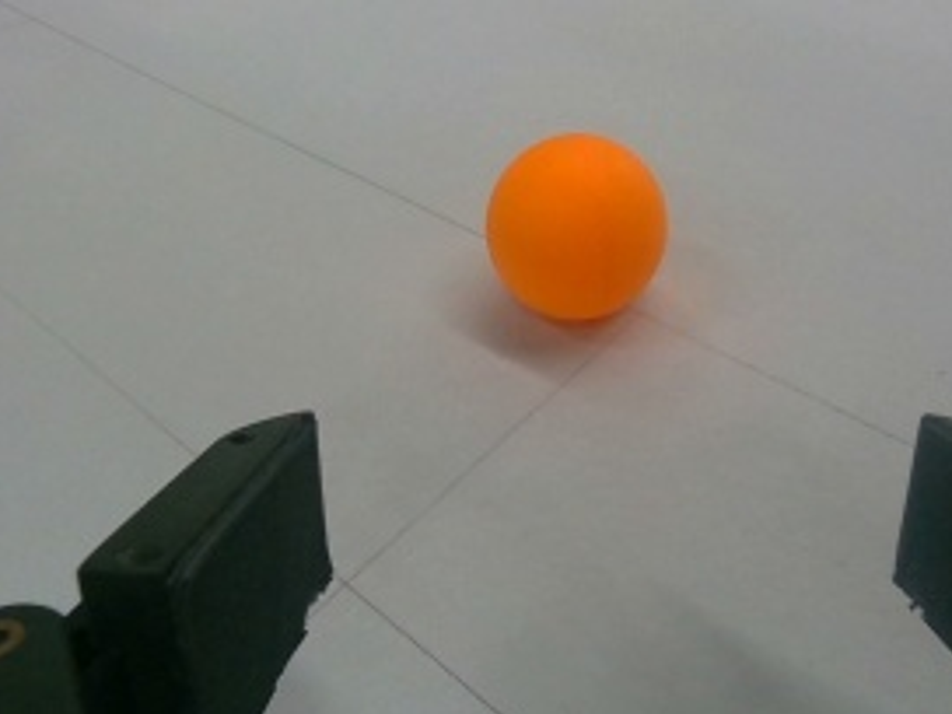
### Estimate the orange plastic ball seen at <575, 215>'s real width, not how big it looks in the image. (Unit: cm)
3.8cm

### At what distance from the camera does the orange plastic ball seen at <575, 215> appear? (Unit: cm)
15.3cm

